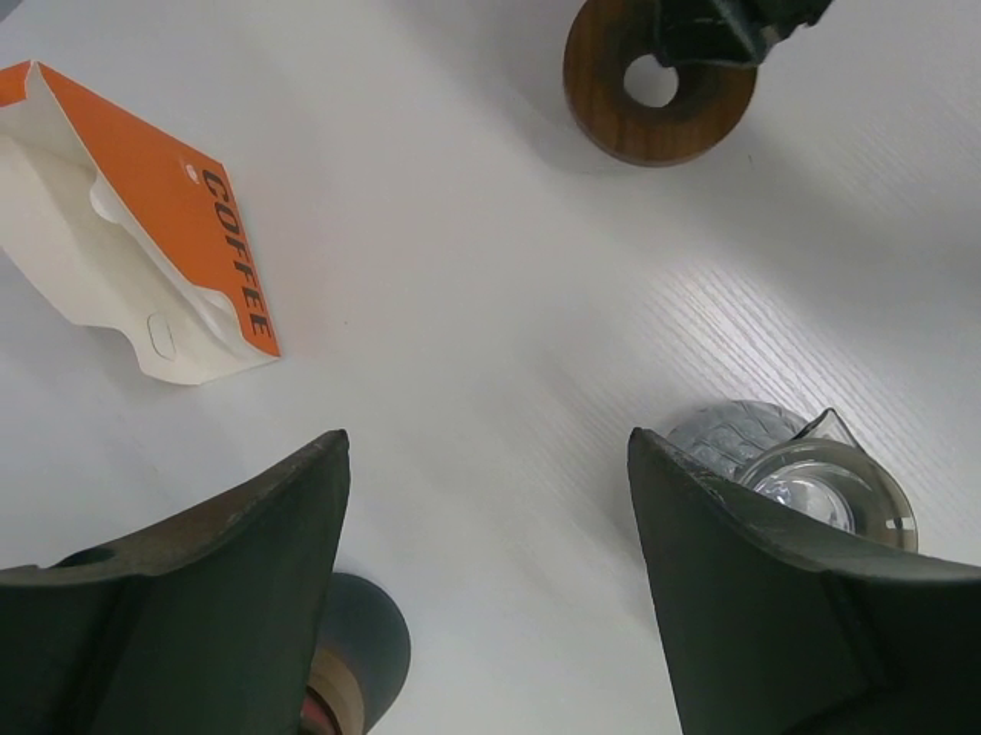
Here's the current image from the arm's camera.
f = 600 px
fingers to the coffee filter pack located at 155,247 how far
Approx. 208 mm

